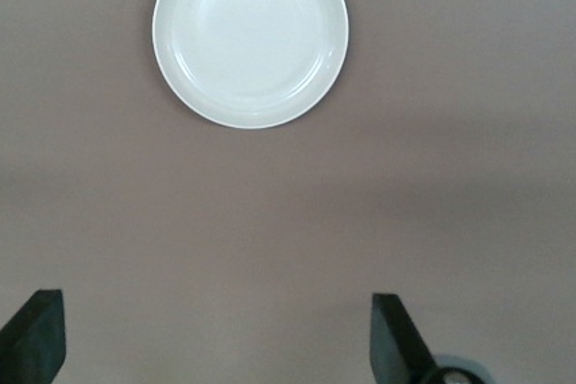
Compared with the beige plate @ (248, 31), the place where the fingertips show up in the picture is lower.
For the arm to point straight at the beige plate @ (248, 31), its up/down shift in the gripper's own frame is 10.2 centimetres up.
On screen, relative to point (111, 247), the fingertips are lower.
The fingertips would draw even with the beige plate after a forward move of 39.7 centimetres.
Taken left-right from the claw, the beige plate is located 0.6 centimetres to the right.
